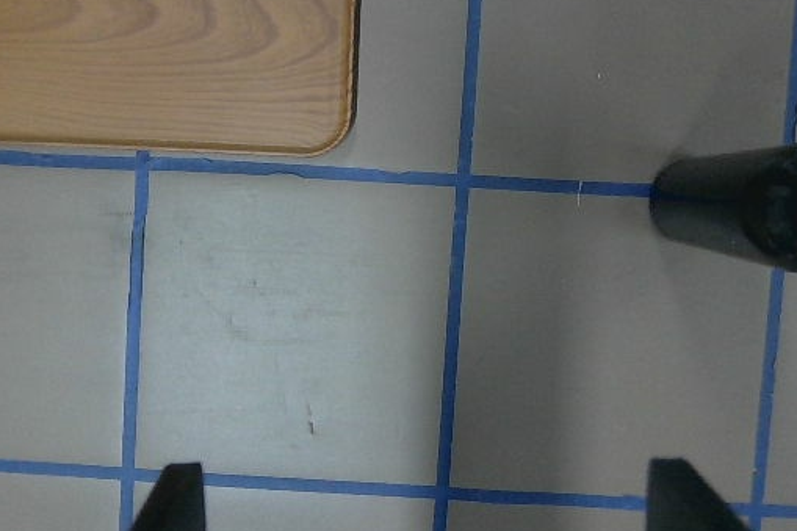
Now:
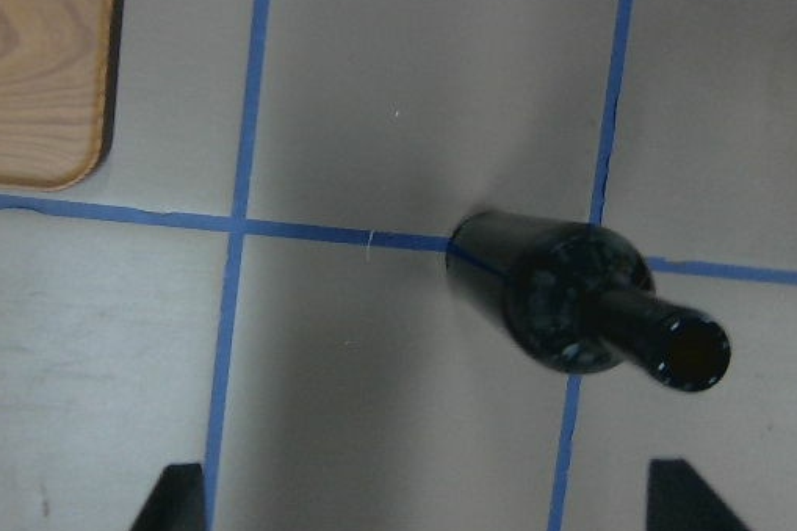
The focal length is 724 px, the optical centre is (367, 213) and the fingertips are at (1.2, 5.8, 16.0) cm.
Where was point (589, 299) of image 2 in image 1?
out of view
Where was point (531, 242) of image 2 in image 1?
[754, 166]
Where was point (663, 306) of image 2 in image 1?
out of view
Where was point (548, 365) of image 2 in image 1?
[786, 266]
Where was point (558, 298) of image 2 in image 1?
out of view
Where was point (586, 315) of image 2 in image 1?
out of view
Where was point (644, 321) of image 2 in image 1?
out of view
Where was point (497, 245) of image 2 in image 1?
[711, 178]
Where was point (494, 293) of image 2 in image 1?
[720, 216]
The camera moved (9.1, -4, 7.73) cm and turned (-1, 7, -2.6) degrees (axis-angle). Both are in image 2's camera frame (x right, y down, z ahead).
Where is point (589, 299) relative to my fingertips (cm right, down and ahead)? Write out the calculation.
In image 1: out of view, so can't triangulate
Estimated depth ≈ 30.9 cm
Right of the camera = (x - centre x) * depth / focal length = (589 - 367) * 30.9 / 724 = 9.5 cm
Down from the camera = (y - centre y) * depth / focal length = (299 - 213) * 30.9 / 724 = 3.7 cm
From the fingertips = (right, down, depth) - fingertips = (9.5, 3.7, 30.9) - (1.2, 5.8, 16.0) = (8.3, -2.1, 14.9) cm
Between the fingers? no
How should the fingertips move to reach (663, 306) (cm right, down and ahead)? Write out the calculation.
In image 1: out of view, so can't triangulate
Estimated depth ≈ 26.3 cm
Right of the camera = (x - centre x) * depth / focal length = (663 - 367) * 26.3 / 724 = 10.8 cm
Down from the camera = (y - centre y) * depth / focal length = (306 - 213) * 26.3 / 724 = 3.4 cm
From the fingertips = (right, down, depth) - fingertips = (10.8, 3.4, 26.3) - (1.2, 5.8, 16.0) = (9.6, -2.4, 10.3) cm
Between the fingers? no
